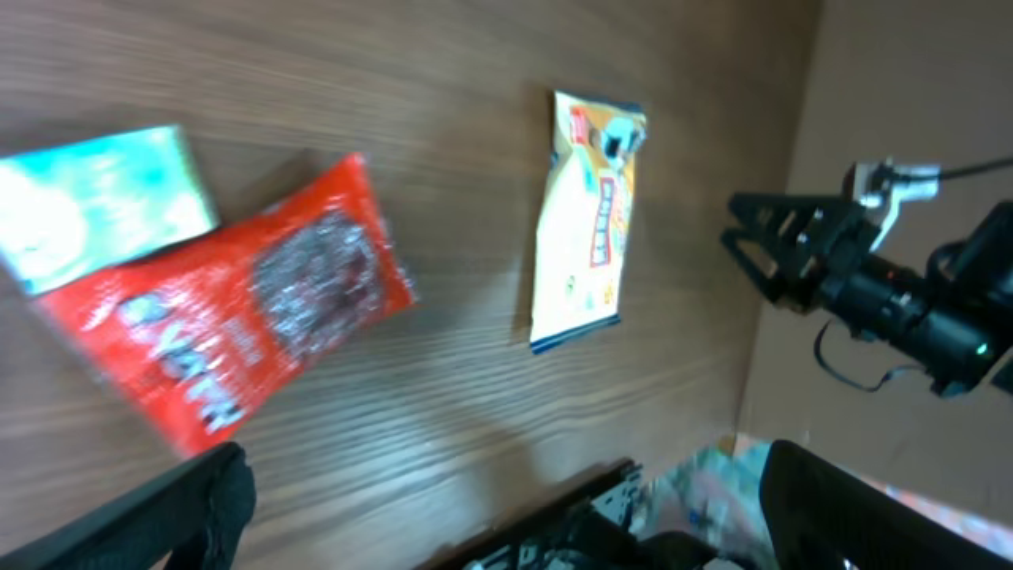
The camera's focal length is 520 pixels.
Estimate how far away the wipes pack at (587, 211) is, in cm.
47.1
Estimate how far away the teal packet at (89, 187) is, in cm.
21.0
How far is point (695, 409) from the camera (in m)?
0.80
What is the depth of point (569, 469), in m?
0.58
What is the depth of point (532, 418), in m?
0.51
